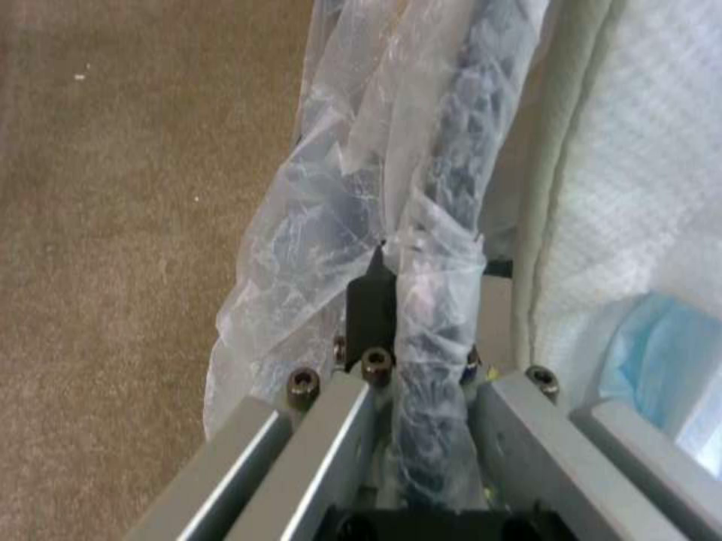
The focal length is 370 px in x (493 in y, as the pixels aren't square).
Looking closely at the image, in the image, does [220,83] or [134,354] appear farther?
[220,83]

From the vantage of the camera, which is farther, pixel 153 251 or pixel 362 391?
pixel 153 251

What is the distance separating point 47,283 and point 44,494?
16.3cm

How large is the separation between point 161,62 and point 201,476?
59.8 cm

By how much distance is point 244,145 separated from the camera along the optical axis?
499mm

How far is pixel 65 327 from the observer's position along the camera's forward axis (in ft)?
1.21

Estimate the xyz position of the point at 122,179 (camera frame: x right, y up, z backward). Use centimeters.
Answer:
(-29.4, 8.5, -44.8)

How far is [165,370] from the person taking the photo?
0.37 meters

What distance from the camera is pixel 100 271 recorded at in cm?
39.7

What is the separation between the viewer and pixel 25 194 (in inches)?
16.54

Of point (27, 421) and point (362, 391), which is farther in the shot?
point (27, 421)

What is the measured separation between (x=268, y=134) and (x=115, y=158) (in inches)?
7.55

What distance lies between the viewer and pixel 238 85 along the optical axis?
0.54m

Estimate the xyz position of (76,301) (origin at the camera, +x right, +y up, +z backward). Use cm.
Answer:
(-29.8, -2.4, -38.0)

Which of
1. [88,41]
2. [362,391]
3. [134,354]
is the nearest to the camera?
[362,391]

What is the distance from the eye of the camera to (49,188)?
1.405ft

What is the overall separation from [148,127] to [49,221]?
0.475 feet

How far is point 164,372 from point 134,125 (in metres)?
0.27

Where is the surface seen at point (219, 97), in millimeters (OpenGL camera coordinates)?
(-205, 189, -528)

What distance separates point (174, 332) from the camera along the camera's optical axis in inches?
15.07

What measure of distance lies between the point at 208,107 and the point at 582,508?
558 mm

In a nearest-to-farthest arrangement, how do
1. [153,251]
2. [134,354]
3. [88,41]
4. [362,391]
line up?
1. [362,391]
2. [134,354]
3. [153,251]
4. [88,41]

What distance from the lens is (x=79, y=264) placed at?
397 millimetres
